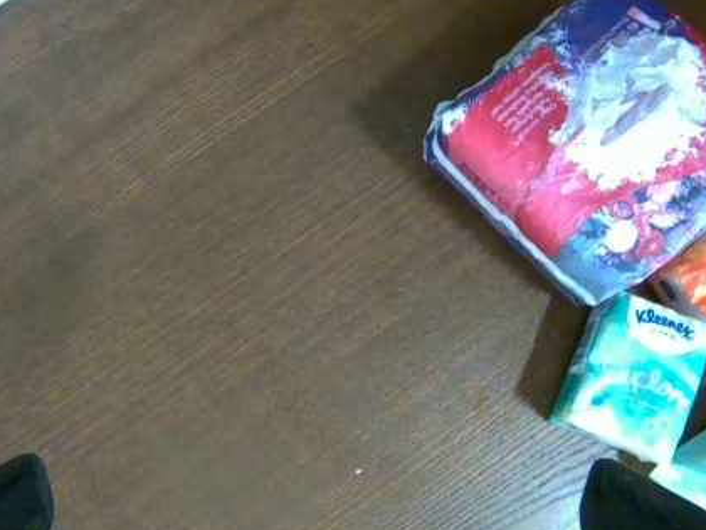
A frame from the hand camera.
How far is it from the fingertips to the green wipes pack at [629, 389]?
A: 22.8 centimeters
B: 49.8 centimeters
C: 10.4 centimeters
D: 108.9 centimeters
A: 22.8 centimeters
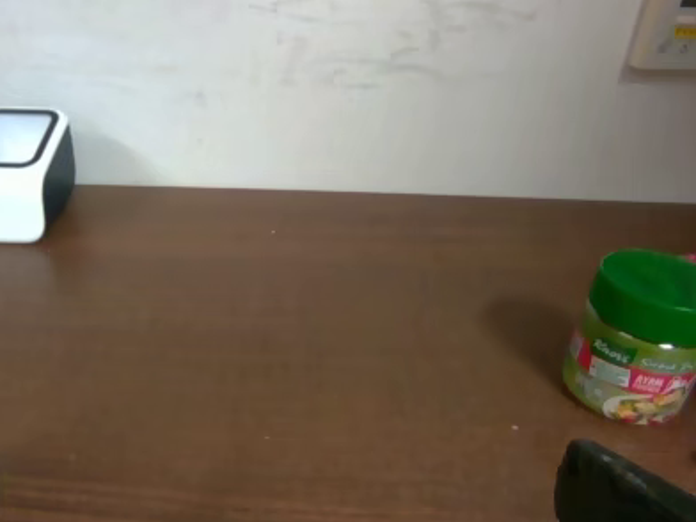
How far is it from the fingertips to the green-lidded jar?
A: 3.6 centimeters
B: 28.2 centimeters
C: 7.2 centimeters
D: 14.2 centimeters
B: 28.2 centimeters
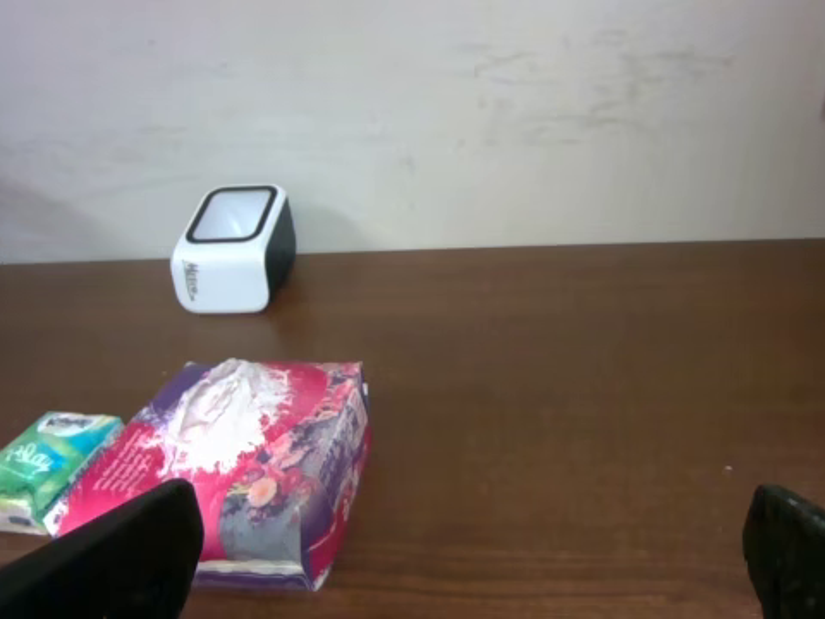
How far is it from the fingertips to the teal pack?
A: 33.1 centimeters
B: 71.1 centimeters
A: 33.1 centimeters
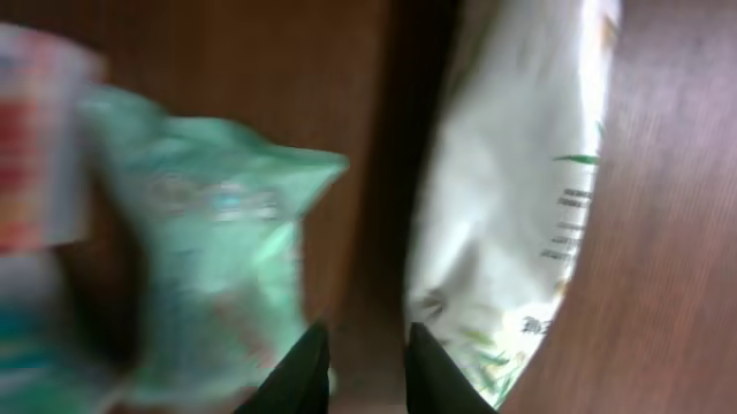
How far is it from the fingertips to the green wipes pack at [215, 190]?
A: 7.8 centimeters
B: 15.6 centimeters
A: 7.8 centimeters
